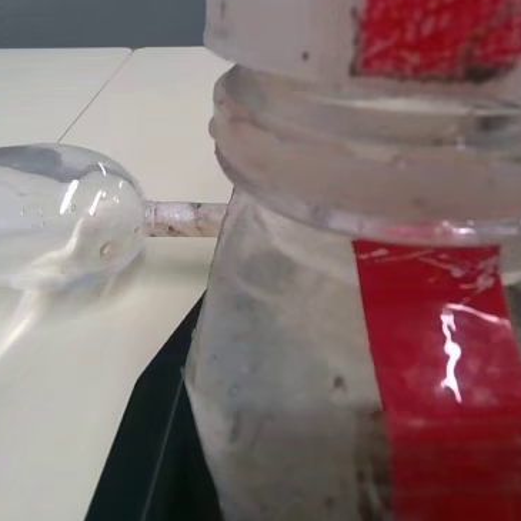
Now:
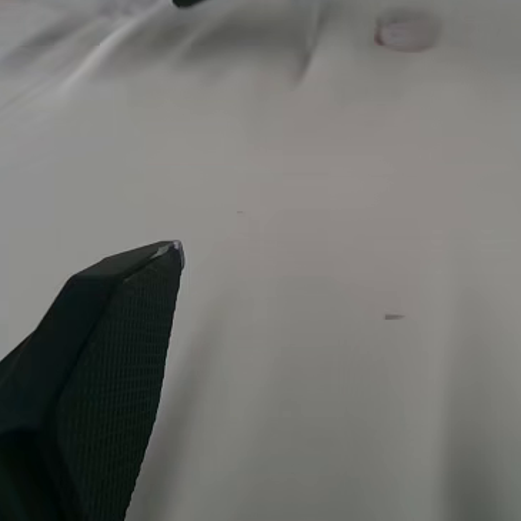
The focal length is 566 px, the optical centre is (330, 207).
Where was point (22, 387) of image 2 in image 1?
on the gripper
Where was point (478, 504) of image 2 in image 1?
out of view
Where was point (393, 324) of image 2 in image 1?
out of view
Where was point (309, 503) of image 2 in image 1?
out of view
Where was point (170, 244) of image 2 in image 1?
on the gripper
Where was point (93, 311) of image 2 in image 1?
on the gripper
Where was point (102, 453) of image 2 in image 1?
on the gripper
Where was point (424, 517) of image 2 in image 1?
out of view
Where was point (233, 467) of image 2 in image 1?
out of view
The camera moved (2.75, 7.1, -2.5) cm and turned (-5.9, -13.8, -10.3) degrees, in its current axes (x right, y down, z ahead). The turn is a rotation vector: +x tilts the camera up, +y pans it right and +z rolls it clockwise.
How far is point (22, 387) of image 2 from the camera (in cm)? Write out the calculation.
Match in image 1: it moves with the camera, so can't triangulate
Depth ≈ 6.0 cm
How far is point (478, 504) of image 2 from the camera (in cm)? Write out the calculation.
Match in image 1: out of view, so can't triangulate
Depth ≈ 14.1 cm
